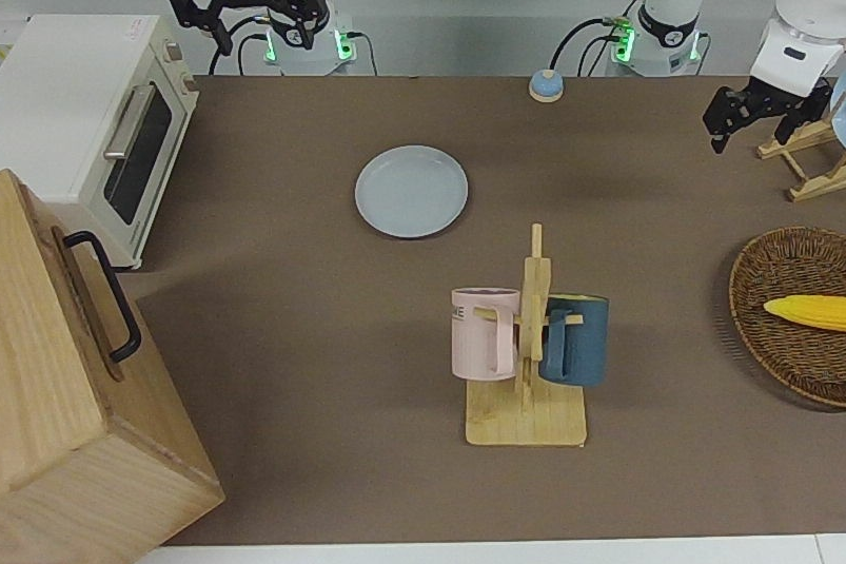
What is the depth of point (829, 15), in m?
0.651
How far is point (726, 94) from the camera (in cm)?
77.5
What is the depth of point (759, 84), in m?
0.755
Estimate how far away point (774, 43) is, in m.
0.683
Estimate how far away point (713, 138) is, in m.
0.837
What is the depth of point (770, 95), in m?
0.750
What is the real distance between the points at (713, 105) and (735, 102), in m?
0.032
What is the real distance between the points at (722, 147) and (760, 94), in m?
0.091
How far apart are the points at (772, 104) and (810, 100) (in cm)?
6.7
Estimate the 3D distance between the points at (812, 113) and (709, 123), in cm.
13.4
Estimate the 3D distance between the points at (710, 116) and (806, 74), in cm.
15.8
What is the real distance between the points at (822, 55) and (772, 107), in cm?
11.4
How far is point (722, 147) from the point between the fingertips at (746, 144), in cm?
5.1
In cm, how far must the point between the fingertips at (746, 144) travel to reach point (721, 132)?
7.2
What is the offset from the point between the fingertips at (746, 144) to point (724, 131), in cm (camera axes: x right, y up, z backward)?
-4.9, 1.3, 5.3
